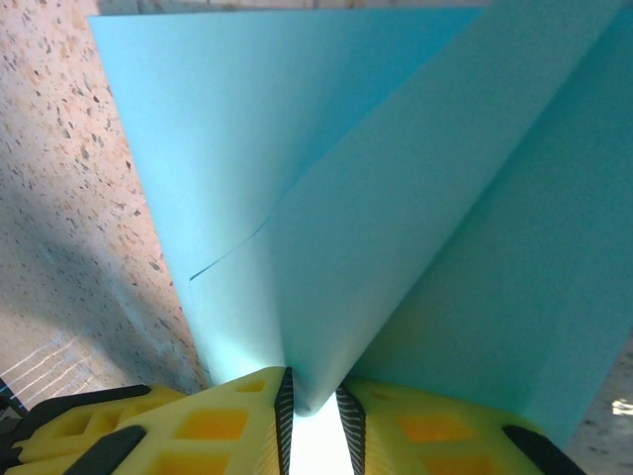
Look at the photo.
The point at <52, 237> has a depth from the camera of 145 millimeters.
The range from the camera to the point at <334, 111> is 56 millimeters.
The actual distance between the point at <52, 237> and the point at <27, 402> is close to 475 millimeters.
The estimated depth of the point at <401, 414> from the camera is 67 millimeters.
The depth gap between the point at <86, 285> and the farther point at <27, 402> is 331 millimeters.
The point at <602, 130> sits 41 millimeters from the camera.
